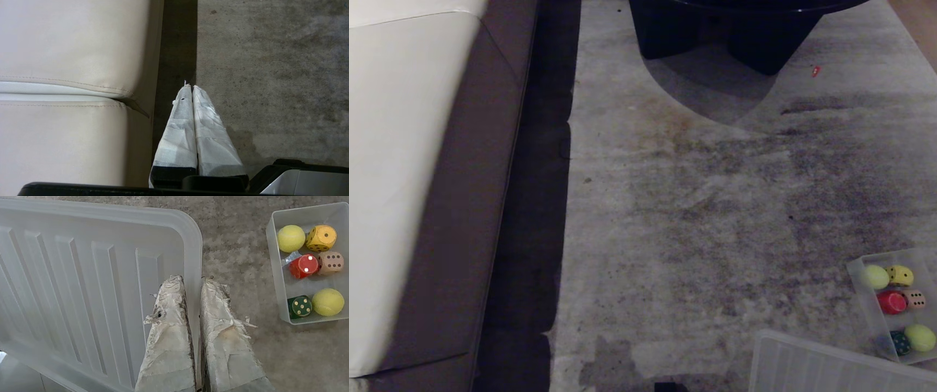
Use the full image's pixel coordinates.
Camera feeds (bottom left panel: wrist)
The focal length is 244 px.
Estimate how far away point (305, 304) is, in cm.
56.5
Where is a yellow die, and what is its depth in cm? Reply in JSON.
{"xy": [321, 238], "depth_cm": 57.4}
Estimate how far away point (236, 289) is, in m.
0.632
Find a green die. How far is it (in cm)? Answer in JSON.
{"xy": [299, 306], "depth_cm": 56.5}
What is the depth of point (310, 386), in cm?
60.2
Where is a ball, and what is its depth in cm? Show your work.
Position in the image: (291, 238)
Edges: (288, 224), (293, 251)
Apparent size = √((293 − 288)² + (251 − 224)²) = 27 px
Actual size ≈ 6.4 cm
Depth = focal length × actual size / apparent size = 244 × 6.4 / 27 = 57.8 cm
